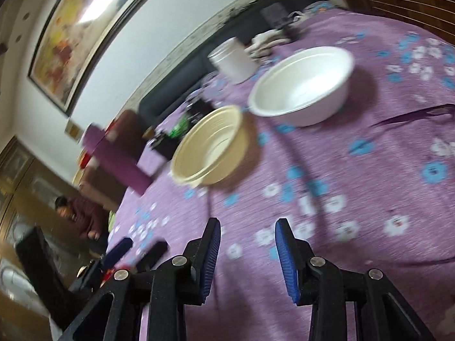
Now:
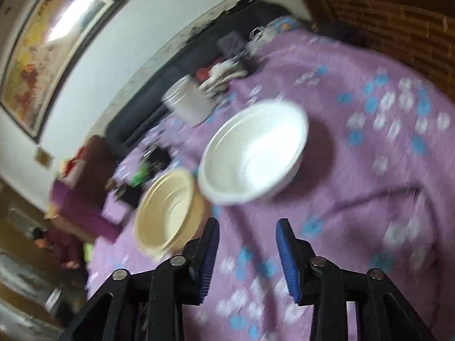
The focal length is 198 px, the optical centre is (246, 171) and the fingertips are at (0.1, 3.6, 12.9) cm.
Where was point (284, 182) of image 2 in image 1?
[331, 109]
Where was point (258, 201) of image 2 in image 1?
[306, 128]
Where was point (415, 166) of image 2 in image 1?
[449, 98]
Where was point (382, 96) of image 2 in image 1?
[414, 50]
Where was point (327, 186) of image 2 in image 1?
[372, 113]
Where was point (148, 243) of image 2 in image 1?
[184, 177]
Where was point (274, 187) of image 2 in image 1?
[323, 107]
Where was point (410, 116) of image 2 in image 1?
[439, 63]
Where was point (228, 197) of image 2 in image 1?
[277, 114]
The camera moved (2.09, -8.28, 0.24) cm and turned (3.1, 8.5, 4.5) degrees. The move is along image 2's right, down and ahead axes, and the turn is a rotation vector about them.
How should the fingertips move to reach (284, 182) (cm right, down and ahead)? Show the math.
Match in image 1: (331, 109)
Lens distortion: too large to triangulate
Depth ≈ 20.1 cm
Right of the camera = (x − centre x) × depth ÷ focal length = (284 − 246) × 20.1 ÷ 198 = 3.9 cm
Down from the camera = (y − centre y) × depth ÷ focal length = (182 − 171) × 20.1 ÷ 198 = 1.1 cm
Offset = (right, down, depth) − fingertips = (3.9, 1.1, 20.1) − (0.1, 3.6, 12.9) = (3.8, -2.5, 7.2) cm
Between the fingers? no
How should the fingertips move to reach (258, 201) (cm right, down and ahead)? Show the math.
Match in image 1: (306, 128)
Lens distortion: small
Without the rotation = (306, 128) rotated by (-3.1, -8.5, -4.5) degrees = (272, 137)
Disparity in y = 137 − 201 = -64 px
Pixels from centre = 137 − 171 = -34 px
Depth = (focal length × move down − pixels from centre × move ahead) ÷ disparity = (198 × (-8.28) − (-34) × 0.24) ÷ (-64) = (-1639.44 − (-8.16)) ÷ (-64) = -1631.28 ÷ (-64) = 25.5 cm
Right of the camera = (x − centre x) × depth ÷ focal length = (258 − 246) × 25.5 ÷ 198 = 1.5 cm
Down from the camera = (y − centre y) × depth ÷ focal length = (201 − 171) × 25.5 ÷ 198 = 3.9 cm
Offset = (right, down, depth) − fingertips = (1.5, 3.9, 25.5) − (0.1, 3.6, 12.9) = (1.4, 0.3, 12.6) cm
Between the fingers? no
